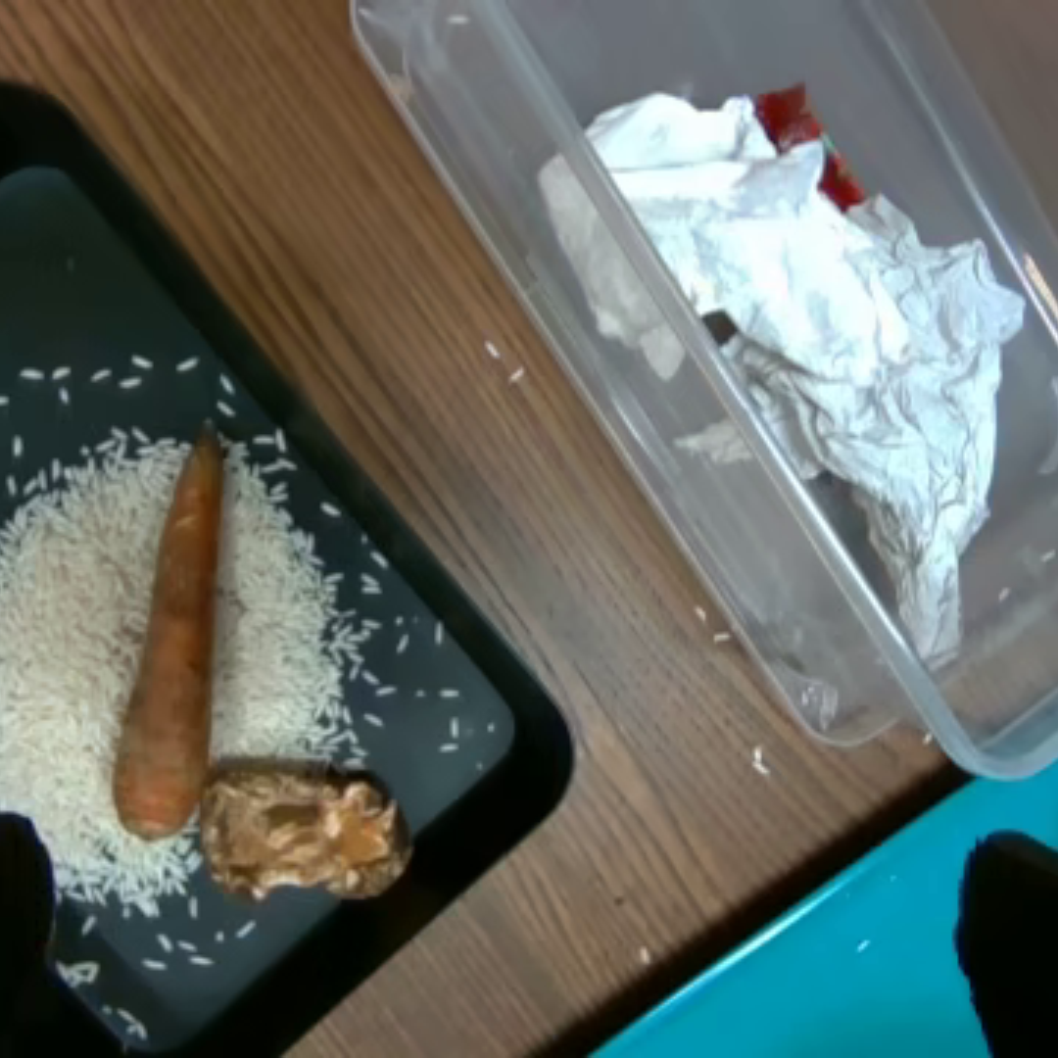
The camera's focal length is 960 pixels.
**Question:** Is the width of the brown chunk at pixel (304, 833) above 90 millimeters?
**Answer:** No

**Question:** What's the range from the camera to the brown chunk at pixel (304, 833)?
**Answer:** Approx. 297 millimeters

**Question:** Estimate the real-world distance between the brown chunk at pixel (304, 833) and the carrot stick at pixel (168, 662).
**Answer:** Approx. 68 millimeters

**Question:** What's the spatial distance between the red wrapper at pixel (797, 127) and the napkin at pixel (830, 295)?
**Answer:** Approx. 64 millimeters

